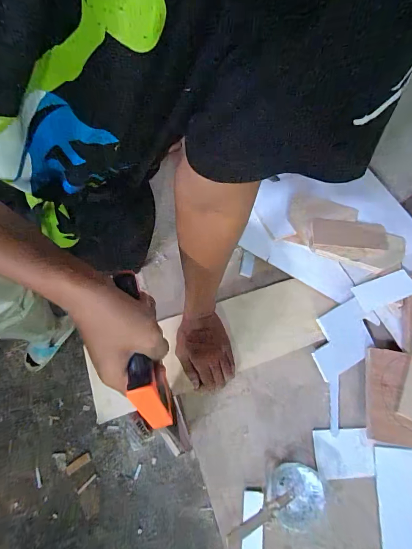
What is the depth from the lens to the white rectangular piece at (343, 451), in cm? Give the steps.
Edges: (314, 454), (373, 454)
Actual span across the view ~ 9.7 cm
Span in pixels = 373 - 314 = 59 px
Focal length ~ 300 px
Distance = focal length * actual span / span in pixels = 300 * 9.7 / 59 = 49.3 cm
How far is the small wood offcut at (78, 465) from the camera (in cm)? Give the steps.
Edges: (65, 472), (90, 455)
Actual span across the view ~ 11.4 cm
Span in pixels = sqrt((90 - 65)**2 + (472 - 455)**2) = 30 px
Distance = focal length * actual span / span in pixels = 300 * 11.4 / 30 = 114.0 cm
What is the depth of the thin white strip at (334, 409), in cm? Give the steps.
Edges: (335, 376), (335, 436)
Actual span across the view ~ 10.5 cm
Span in pixels = 436 - 376 = 60 px
Distance = focal length * actual span / span in pixels = 300 * 10.5 / 60 = 52.5 cm
